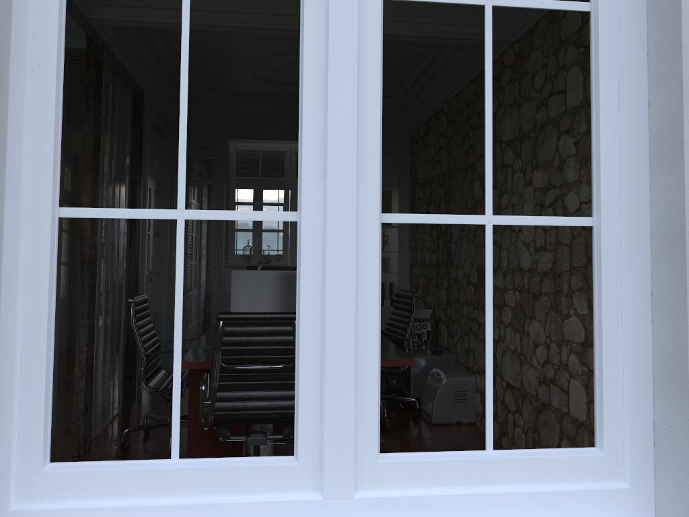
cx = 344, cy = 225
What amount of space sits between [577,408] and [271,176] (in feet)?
16.3

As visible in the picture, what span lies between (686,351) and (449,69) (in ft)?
13.9

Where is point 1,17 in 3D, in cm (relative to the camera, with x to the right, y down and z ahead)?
(-73, -44, 126)

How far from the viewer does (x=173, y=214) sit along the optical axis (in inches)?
54.0

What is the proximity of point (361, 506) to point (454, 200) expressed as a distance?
420cm

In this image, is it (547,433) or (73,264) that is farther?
(73,264)

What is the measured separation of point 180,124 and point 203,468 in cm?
78

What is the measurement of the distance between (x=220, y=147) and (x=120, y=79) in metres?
2.16

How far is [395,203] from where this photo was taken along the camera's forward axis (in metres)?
8.10

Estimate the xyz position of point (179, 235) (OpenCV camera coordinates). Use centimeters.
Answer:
(-38, 2, 137)

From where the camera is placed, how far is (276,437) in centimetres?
326

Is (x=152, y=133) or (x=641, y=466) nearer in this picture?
(x=641, y=466)

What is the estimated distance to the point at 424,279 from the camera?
641cm

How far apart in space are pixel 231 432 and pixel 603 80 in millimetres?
2986

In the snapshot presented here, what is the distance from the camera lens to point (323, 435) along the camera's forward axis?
1350 millimetres

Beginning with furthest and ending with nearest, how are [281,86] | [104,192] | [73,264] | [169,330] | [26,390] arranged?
[104,192] → [73,264] → [169,330] → [281,86] → [26,390]

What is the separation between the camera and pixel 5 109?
129 centimetres

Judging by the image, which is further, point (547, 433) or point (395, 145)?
point (395, 145)

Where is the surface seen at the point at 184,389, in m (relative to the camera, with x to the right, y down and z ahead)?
(-1.05, 1.08, 3.90)

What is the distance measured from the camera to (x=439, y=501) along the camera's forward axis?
1369mm

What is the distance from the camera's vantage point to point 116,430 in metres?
4.43

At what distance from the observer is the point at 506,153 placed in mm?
4148

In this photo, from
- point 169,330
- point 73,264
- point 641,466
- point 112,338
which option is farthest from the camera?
point 73,264
